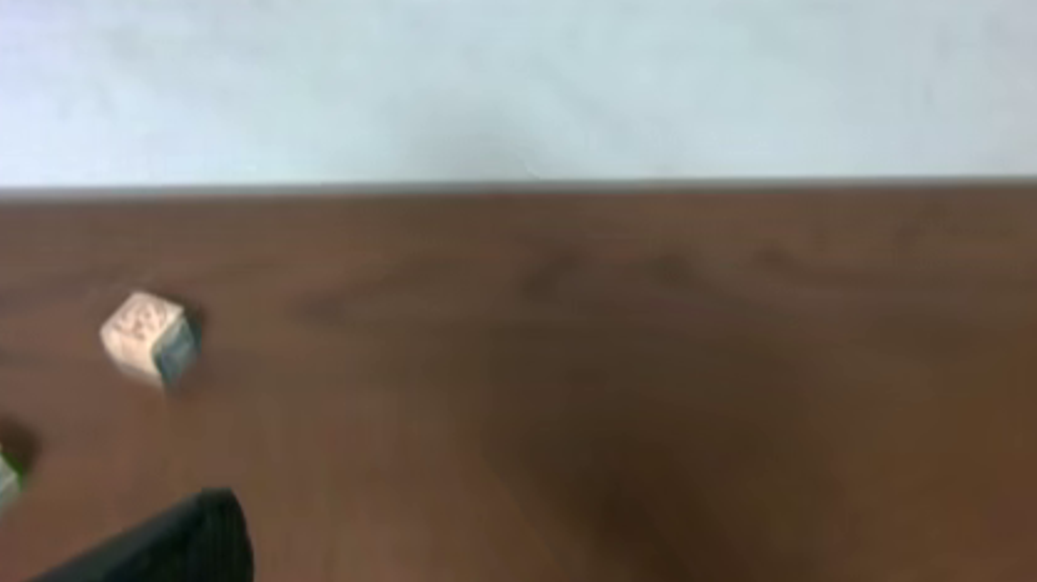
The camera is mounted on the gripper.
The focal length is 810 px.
**Question:** Give me the depth of the block at (150, 337). Answer in a sentence.
**Answer:** It's about 42.6 centimetres away.

**Question:** What does the block at (150, 337) measure across? Tell me briefly.
**Answer:** roughly 4.7 centimetres

